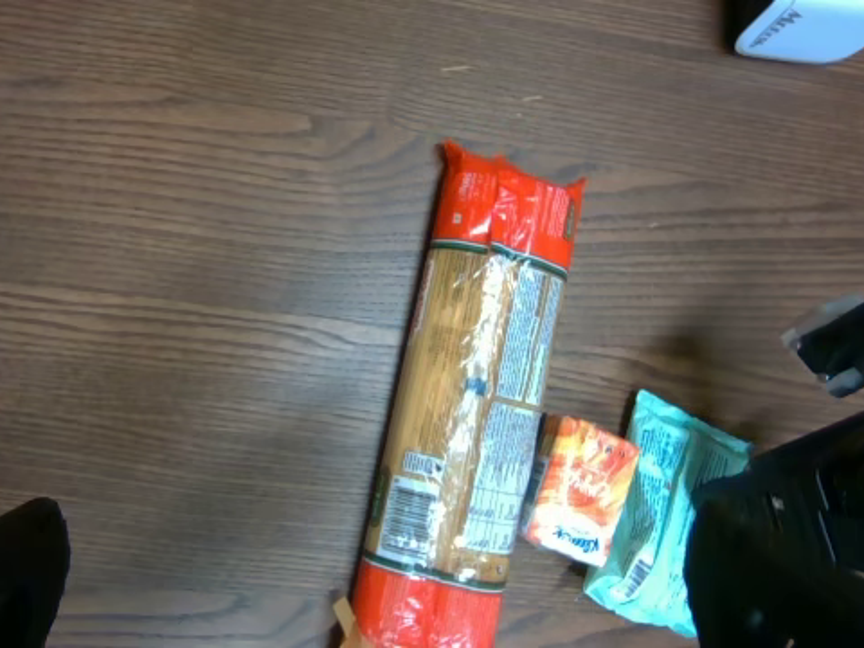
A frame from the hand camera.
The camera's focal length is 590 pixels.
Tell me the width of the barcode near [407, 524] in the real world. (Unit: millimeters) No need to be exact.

26

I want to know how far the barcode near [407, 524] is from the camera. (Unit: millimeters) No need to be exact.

316

